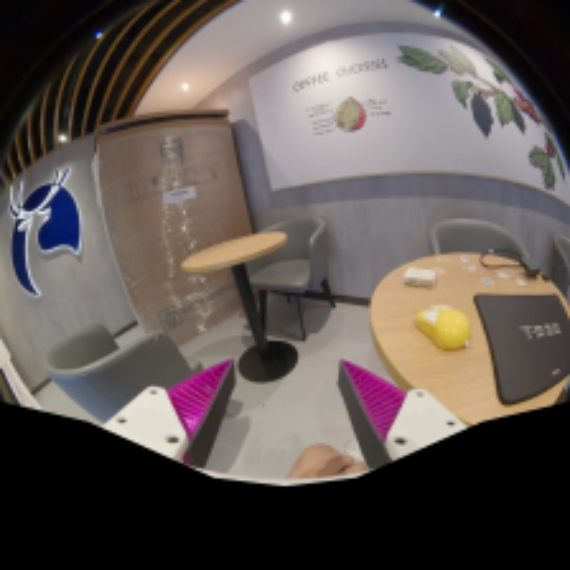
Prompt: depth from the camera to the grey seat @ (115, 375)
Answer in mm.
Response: 453

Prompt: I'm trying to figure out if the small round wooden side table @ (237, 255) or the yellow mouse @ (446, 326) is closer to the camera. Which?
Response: yellow mouse

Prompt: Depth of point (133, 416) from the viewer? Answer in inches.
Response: 2.6

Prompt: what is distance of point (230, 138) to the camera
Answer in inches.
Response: 66.6

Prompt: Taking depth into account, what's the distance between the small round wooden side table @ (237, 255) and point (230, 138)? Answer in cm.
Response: 148.8

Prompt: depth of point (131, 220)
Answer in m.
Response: 1.283

